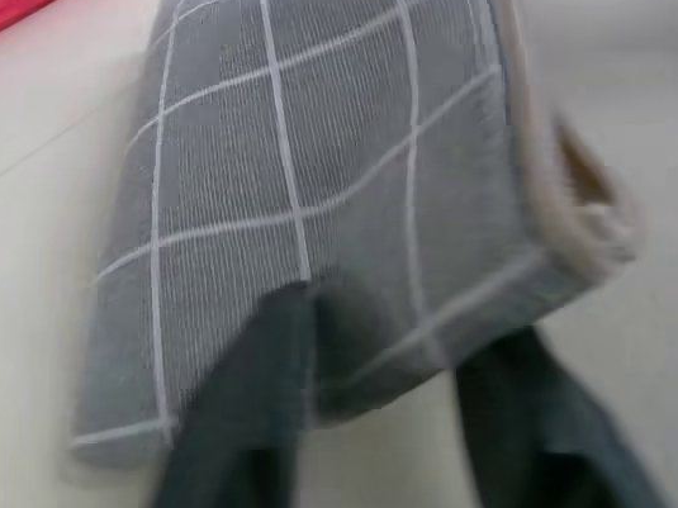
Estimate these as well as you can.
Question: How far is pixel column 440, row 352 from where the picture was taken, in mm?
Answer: 68

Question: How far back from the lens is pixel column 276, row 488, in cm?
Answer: 6.2

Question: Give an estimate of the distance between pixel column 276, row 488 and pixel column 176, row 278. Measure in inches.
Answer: 2.5

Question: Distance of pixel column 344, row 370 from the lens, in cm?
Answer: 8.2

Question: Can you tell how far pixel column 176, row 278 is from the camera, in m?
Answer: 0.113

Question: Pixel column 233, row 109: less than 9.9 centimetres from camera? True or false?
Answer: False

